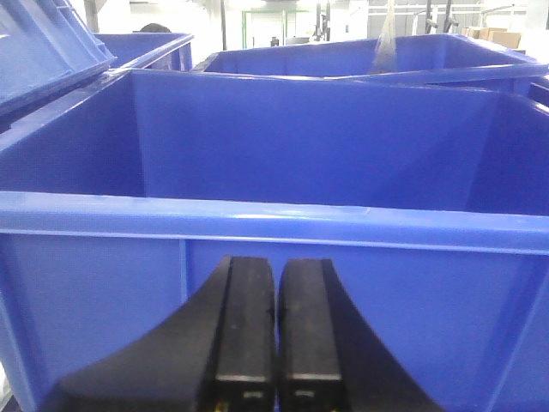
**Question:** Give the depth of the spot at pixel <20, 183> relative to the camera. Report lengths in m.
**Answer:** about 0.266 meters

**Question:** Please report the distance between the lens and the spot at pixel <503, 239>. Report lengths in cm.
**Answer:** about 21.1 centimeters

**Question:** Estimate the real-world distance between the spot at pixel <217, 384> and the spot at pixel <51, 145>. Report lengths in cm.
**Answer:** about 28.9 centimeters

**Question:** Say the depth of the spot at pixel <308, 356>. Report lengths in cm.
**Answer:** about 7.6 centimeters

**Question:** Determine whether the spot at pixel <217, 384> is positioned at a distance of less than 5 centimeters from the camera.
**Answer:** no

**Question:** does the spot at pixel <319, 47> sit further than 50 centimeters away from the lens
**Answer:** yes

